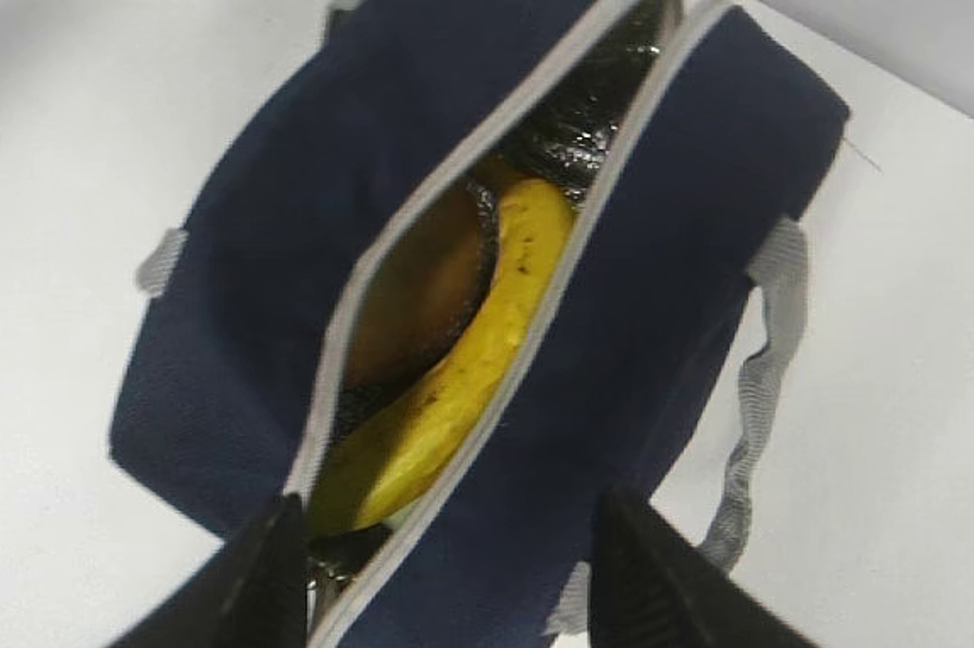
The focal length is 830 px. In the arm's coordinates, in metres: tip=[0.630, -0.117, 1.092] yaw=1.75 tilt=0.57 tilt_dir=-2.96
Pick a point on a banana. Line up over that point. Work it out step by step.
Banana: at (399, 450)
Going straight down, the gripper lands at: (440, 526)
Gap right in the image ~ -0.011 m
Gap up in the image ~ 0.019 m
Image right, in the arm's axes = (cos(yaw), sin(yaw)) = (cos(1.75), sin(1.75)) = (-0.178, 0.984)
Image up, in the arm's axes = (-sin(yaw), cos(yaw)) = (-0.984, -0.178)
Move = gap right * image right + gap up * image up = -0.011 * (-0.178, 0.984) + 0.019 * (-0.984, -0.178) = (-0.017, -0.014) m
Goal = tip + move = (0.630, -0.117) + (-0.017, -0.014) = (0.613, -0.131) m
Distance to move = sqrt((-0.017)**2 + (-0.014)**2) = 0.022 m
Already lined up (within 0.02 m)? 0.022 >= 0.02, so no
